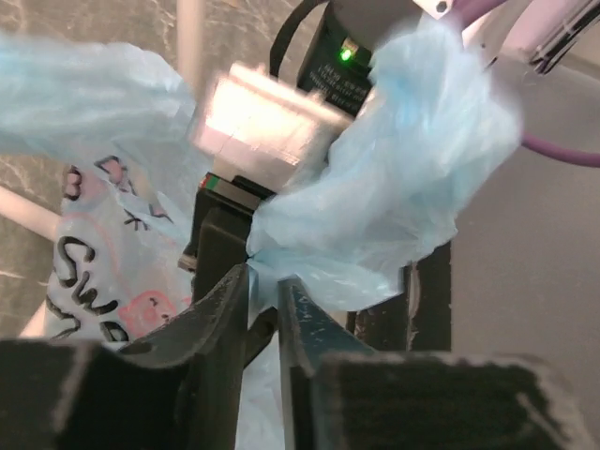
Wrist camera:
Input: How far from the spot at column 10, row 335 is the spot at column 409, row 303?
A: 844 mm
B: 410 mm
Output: B
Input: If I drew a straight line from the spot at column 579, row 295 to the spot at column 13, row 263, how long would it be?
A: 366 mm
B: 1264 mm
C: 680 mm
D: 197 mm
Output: C
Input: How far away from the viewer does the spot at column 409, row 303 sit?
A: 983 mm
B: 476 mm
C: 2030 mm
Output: B
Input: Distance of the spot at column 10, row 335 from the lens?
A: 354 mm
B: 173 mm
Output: A
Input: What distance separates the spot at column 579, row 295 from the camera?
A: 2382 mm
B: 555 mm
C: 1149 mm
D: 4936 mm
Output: B
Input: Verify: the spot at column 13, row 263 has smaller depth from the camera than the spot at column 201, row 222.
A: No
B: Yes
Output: A
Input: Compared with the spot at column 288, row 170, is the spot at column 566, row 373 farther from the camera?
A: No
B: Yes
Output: B
